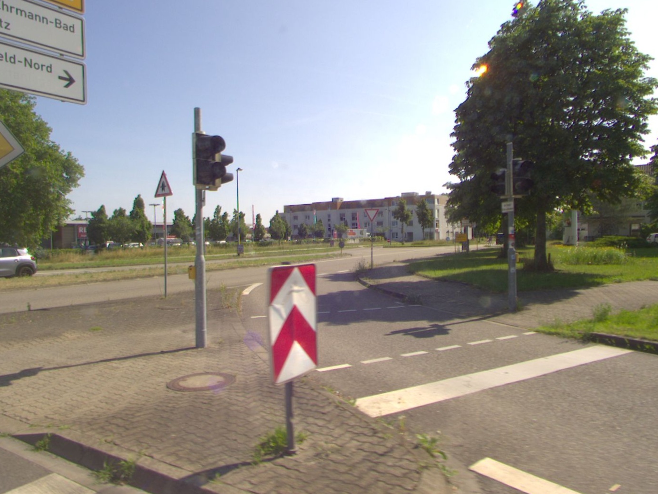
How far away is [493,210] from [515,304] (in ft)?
23.5

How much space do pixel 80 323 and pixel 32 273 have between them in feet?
55.4

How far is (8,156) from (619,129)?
55.2 ft

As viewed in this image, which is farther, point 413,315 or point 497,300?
point 497,300

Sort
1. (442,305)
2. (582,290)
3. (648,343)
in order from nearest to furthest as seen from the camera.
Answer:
1. (648,343)
2. (442,305)
3. (582,290)

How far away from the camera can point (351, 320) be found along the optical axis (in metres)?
9.77

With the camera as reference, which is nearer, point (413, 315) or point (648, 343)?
point (648, 343)

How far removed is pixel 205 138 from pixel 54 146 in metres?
44.5

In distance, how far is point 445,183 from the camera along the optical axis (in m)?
29.3

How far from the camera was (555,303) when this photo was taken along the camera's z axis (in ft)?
36.9

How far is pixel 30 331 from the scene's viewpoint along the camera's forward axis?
8.21 m

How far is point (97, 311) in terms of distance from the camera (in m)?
10.8

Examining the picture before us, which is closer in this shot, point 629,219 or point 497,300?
point 497,300

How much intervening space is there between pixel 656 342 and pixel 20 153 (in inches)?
398

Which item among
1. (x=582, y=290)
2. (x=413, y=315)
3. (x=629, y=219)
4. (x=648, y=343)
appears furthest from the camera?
(x=629, y=219)

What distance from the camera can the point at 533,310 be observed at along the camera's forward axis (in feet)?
34.3

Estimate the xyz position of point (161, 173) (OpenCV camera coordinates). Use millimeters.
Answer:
(-4685, -1956, 13035)

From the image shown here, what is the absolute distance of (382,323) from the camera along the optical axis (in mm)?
9318

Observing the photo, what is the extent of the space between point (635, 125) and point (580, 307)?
25.0 ft

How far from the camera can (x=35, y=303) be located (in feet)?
42.5

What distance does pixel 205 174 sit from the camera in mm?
6758

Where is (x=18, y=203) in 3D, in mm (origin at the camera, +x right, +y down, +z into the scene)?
(-26972, -3643, 40391)

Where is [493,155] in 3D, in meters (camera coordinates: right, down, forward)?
(6.37, -3.41, 18.18)
